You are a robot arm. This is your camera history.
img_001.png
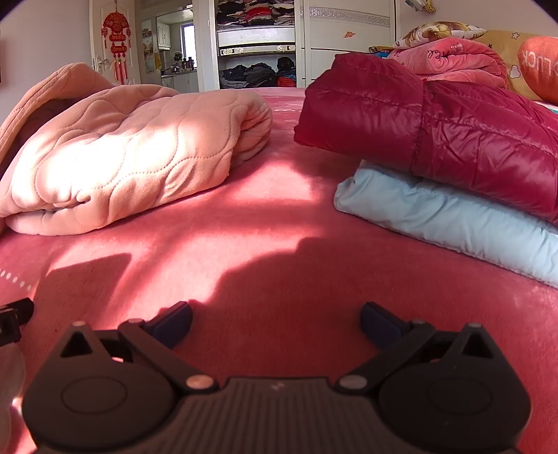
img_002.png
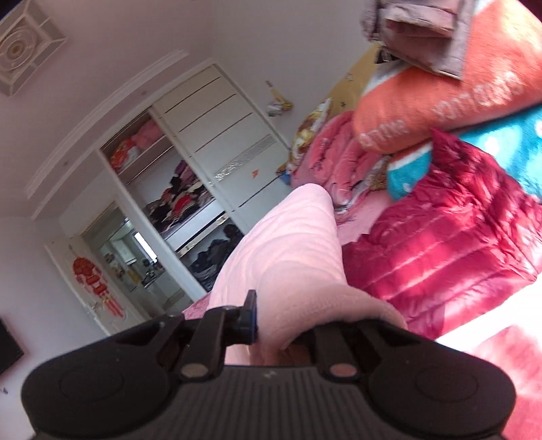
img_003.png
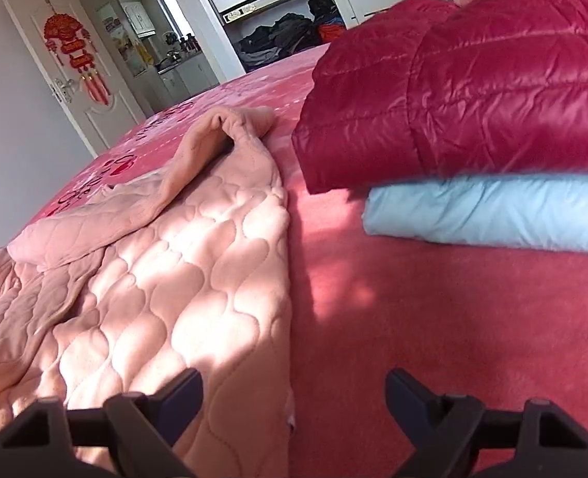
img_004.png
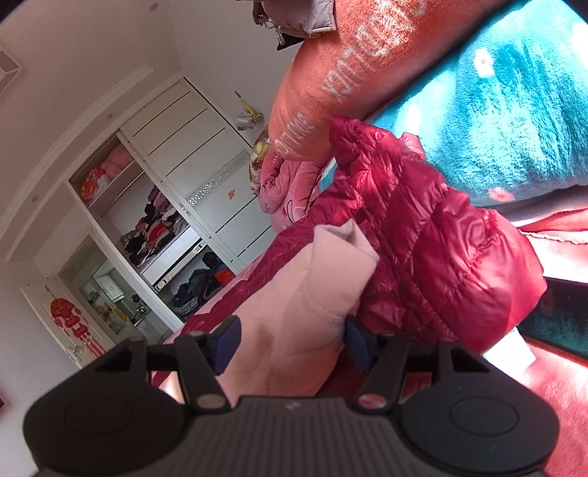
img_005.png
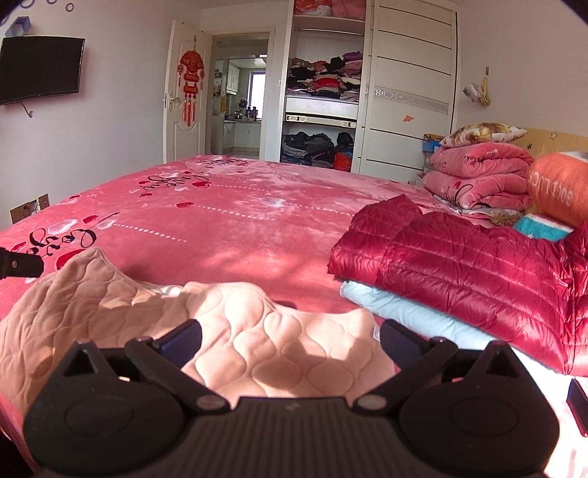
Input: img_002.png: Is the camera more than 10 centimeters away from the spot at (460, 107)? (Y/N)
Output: Y
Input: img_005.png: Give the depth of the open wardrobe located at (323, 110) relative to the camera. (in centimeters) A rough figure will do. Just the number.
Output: 226
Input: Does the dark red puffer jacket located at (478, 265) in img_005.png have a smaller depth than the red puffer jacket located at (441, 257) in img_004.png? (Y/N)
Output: N
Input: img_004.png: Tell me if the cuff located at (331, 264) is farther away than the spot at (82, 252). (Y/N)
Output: N
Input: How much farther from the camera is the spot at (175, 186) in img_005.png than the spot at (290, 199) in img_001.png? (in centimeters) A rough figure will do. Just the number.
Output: 66
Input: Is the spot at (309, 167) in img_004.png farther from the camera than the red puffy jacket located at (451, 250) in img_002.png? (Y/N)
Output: Y
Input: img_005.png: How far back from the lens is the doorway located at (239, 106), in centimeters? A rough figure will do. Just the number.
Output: 552
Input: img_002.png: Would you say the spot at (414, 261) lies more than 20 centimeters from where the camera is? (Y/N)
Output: Y
